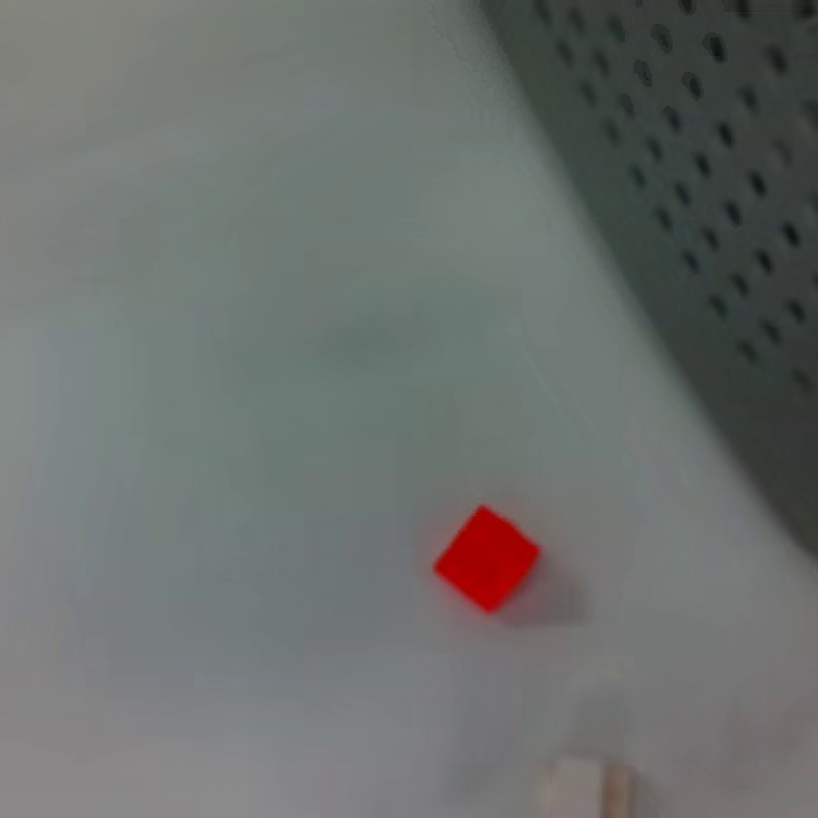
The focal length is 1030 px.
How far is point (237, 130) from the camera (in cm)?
26.1
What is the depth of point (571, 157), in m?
0.24
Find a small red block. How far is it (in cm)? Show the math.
Pixel: (491, 558)
Opposite edges: (463, 592), (513, 527)
Span in pixels = √((513 - 463)² + (592 - 527)²) = 82 px
Actual span ≈ 1.8 cm
Distance = focal length × actual span / span in pixels = 1030 × 1.8 / 82 = 22.6 cm
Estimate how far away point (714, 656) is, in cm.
22.4
